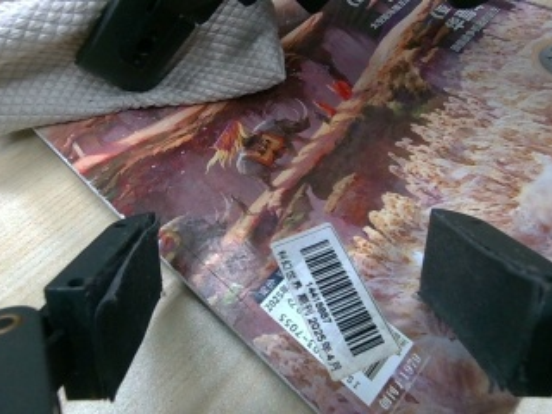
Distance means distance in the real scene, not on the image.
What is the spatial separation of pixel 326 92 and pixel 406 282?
0.077 meters

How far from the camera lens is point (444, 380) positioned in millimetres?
97

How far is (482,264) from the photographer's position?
73mm

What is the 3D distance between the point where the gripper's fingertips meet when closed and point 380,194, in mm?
31

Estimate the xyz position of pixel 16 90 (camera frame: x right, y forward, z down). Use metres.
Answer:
(-0.090, 0.126, -0.040)

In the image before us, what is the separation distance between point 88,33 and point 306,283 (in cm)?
10.6

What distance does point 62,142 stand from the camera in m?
0.132

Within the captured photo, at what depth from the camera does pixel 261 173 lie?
0.124 m

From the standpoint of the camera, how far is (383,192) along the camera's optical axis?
12.1cm

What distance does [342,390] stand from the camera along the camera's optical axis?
9.5cm

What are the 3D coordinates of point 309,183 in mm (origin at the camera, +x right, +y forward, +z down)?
(11, 122, -8)

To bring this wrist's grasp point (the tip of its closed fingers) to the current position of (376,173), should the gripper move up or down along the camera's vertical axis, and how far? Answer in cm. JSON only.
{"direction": "up", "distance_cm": 1.9}

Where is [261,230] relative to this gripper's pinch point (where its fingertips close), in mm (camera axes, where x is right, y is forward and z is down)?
(-10, 0, -1)

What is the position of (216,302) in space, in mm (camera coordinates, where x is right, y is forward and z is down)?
(-17, 104, 27)

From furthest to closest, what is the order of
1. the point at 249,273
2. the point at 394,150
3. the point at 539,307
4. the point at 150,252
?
the point at 394,150, the point at 249,273, the point at 150,252, the point at 539,307

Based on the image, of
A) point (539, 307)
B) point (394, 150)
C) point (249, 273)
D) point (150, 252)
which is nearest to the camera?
point (539, 307)

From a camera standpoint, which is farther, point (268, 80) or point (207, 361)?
point (268, 80)

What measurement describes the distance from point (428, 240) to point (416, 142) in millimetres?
53

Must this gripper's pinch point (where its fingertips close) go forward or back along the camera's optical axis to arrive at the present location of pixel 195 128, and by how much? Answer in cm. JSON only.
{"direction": "forward", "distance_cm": 2.1}

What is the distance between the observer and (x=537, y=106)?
140 millimetres

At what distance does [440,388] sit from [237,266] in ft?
0.202

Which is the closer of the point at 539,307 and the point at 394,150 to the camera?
the point at 539,307

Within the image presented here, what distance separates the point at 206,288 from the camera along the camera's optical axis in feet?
0.346

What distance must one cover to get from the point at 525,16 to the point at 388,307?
15.0 cm

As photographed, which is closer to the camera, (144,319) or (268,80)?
(144,319)

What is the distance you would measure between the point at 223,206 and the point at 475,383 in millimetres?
84

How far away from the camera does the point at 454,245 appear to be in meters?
0.081
